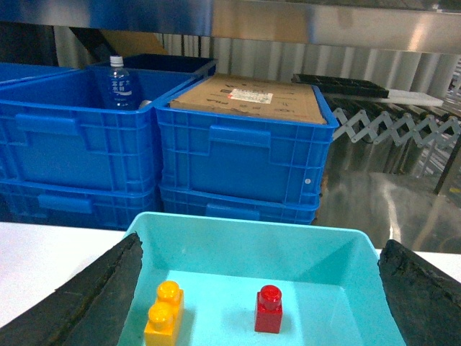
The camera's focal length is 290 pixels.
**Question:** Report fingertip-to-shallow pale turquoise plastic tray at [244, 241] range. In mm, please.
**Answer:** 317 millimeters

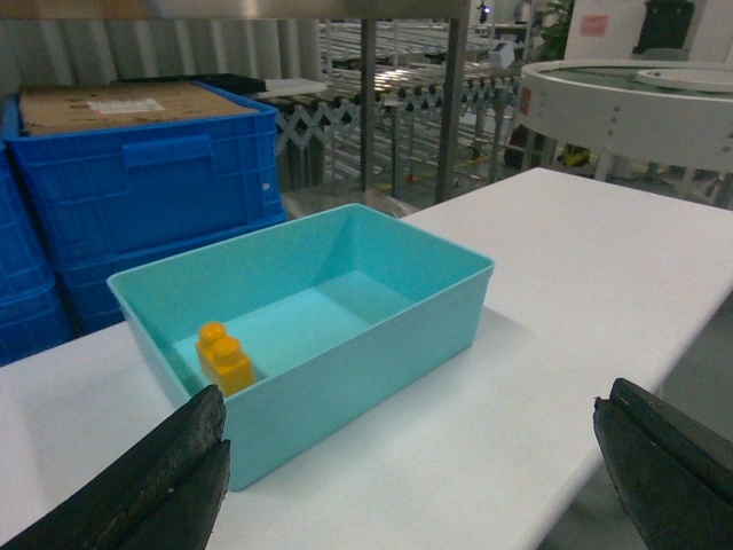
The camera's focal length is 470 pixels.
**Question:** Report fingertip-to-blue box at [378, 356] range. In mm, please.
**Answer:** 298 millimeters

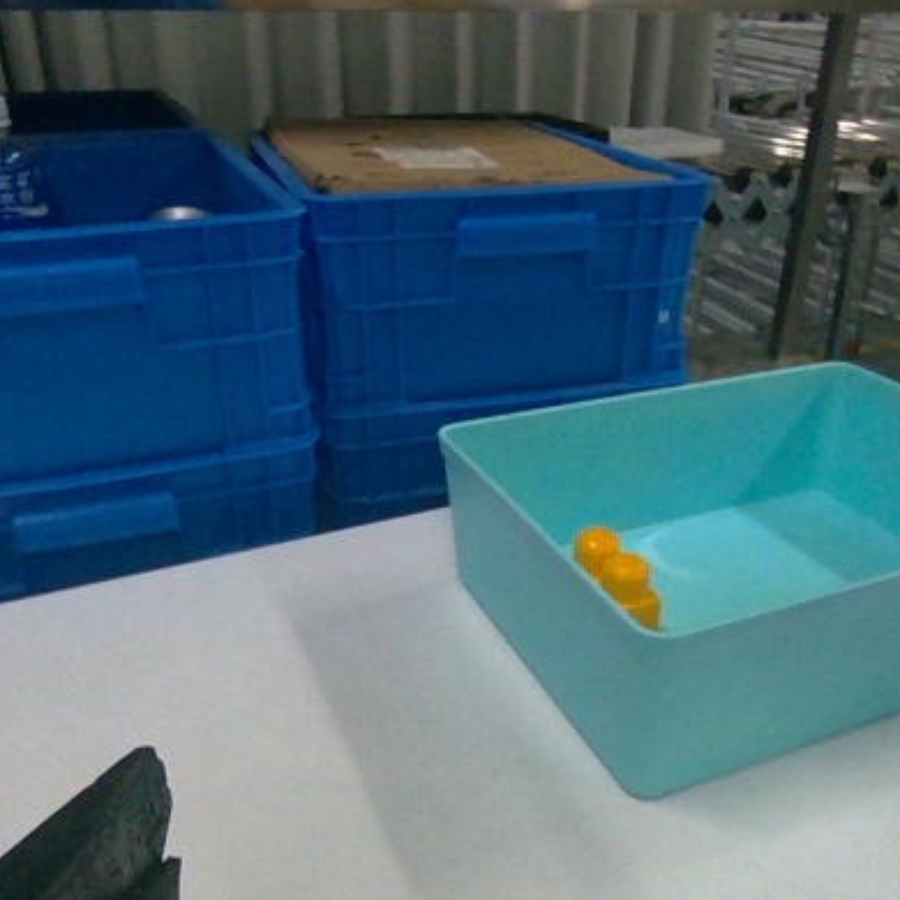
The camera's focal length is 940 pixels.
**Question:** Report fingertip-to-tray at [825, 642] range. In mm, please.
**Answer:** 340 millimeters

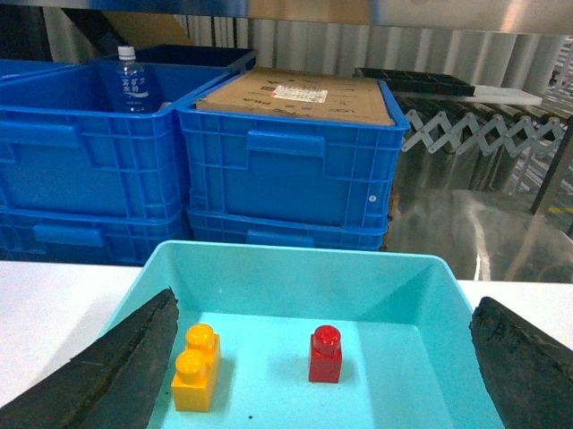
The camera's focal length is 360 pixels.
**Question:** Report fingertip-to-red block at [324, 355] range. In mm, please.
**Answer:** 270 millimeters

